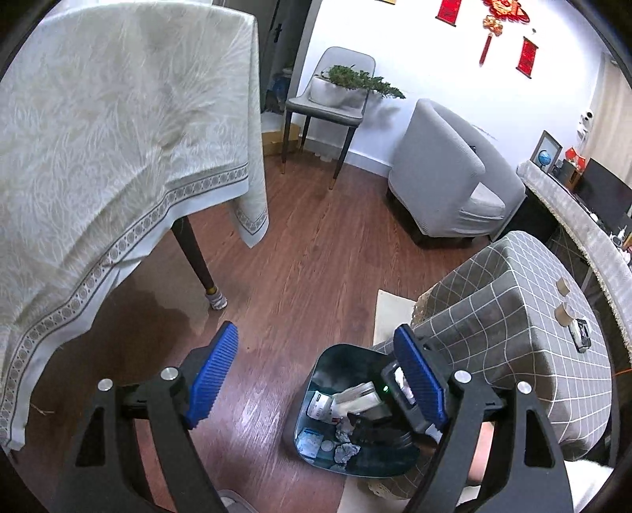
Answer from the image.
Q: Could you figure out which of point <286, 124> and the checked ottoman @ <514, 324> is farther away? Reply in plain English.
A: Given point <286, 124> and the checked ottoman @ <514, 324>, the farther one from the lens is point <286, 124>.
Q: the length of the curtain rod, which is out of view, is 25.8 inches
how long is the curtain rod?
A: 25.8 inches
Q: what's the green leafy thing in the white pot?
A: a potted plant
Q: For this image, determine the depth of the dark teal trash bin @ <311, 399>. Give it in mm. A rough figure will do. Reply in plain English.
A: In this image, the depth of the dark teal trash bin @ <311, 399> is roughly 562 mm.
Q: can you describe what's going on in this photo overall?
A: it's a room with a wooden floor, seen past a black gripper with blue pads on its fingers. a dark bin with some rubbish in it sits on the floor near a cloth-covered round table, and another cloth-covered table is on the left. further back there's an armchair, a chair with a potted plant on it and red decorations on the wall.
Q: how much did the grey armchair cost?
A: can't tell from the photo
